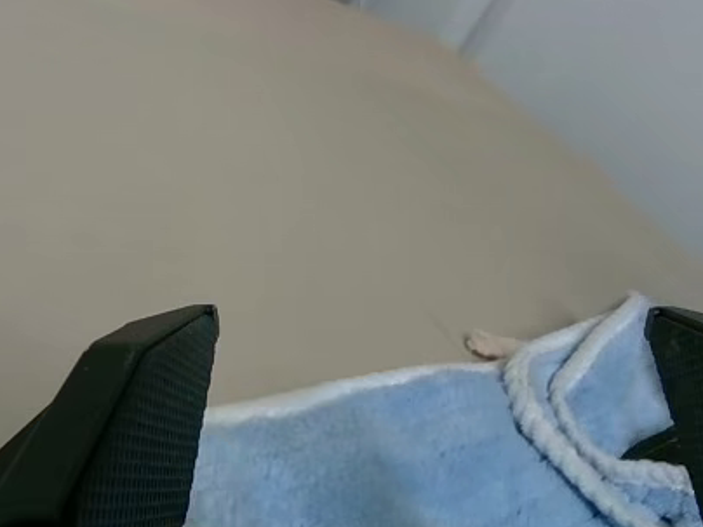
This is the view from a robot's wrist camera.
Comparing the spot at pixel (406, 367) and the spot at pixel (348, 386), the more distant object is the spot at pixel (406, 367).
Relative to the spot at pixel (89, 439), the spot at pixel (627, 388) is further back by 22.9 centimeters.
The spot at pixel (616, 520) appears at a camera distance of 22.2 centimeters.
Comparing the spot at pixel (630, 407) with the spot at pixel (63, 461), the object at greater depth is the spot at pixel (630, 407).
